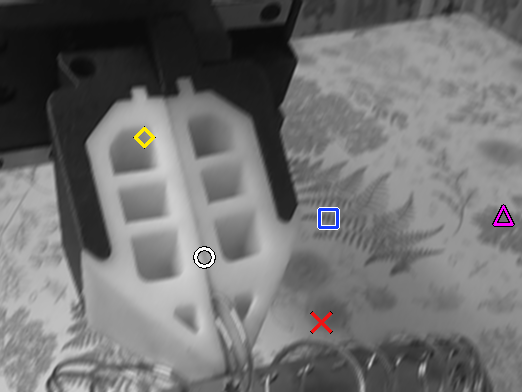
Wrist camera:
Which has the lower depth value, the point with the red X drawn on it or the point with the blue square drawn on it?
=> the point with the red X drawn on it
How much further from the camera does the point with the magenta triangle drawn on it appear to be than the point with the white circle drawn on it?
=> 35.0 cm
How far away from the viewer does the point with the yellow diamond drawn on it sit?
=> 13.1 cm
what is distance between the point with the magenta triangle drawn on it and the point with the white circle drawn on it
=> 40.4 cm
